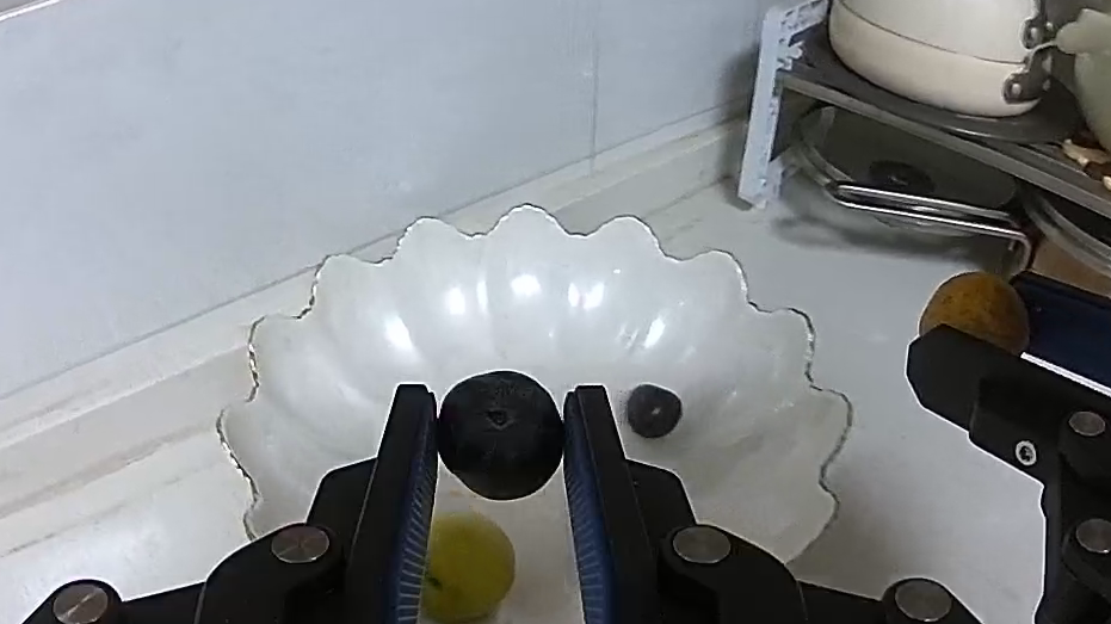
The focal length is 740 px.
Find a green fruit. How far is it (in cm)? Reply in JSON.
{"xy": [470, 554], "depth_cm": 26.8}
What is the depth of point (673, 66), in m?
0.531
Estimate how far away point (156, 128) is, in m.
0.318
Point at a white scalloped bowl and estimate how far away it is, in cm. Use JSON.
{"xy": [543, 301], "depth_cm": 43.0}
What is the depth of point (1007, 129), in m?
0.399
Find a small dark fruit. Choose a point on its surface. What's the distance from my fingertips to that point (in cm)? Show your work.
Where the fingertips would meet: at (497, 410), depth ≈ 13.1 cm
Small dark fruit: at (504, 440), depth ≈ 11.5 cm
Ahead = object depth - fingertip depth = 11.5 - 13.1 = -1.6 cm
Right of the fingertips ≈ 0.1 cm
Down from the fingertips ≈ 0.1 cm
Total distance = √(ahead² + right² + down²) = √((-1.6)² + 0.1² + 0.1²) = 1.6 cm
